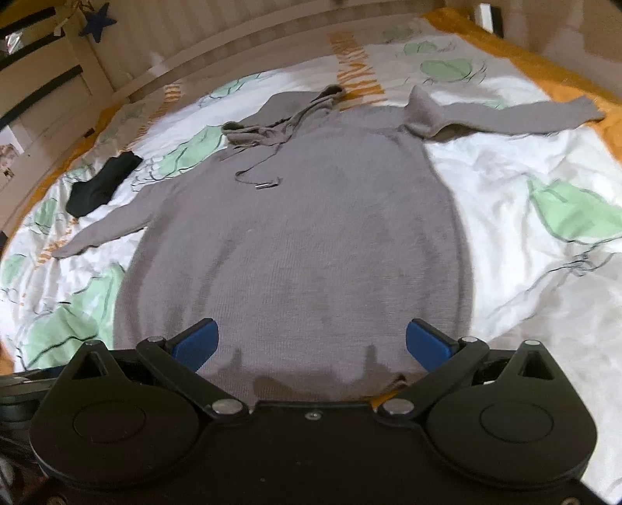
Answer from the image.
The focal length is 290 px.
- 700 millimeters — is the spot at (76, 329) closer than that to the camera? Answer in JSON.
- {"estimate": true}
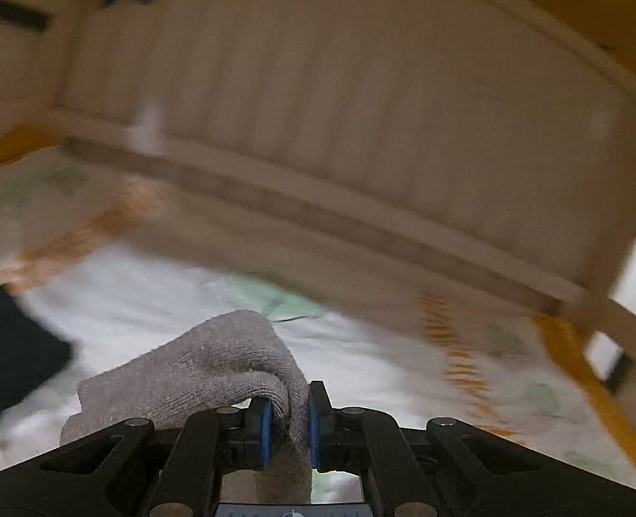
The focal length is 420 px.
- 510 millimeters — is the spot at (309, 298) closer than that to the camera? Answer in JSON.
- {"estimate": false}
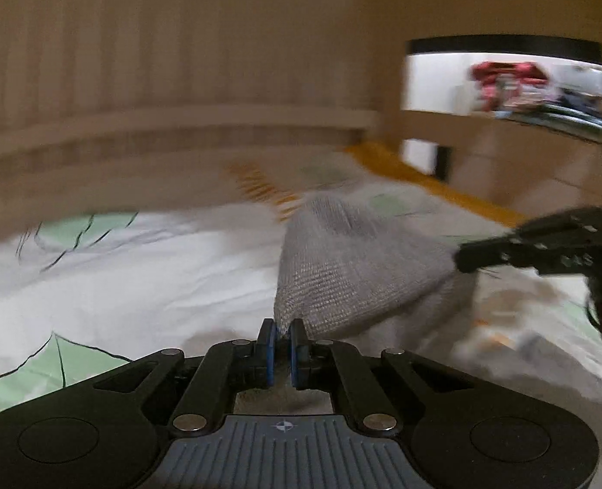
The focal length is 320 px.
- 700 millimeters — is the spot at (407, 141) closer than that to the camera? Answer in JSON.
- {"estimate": false}
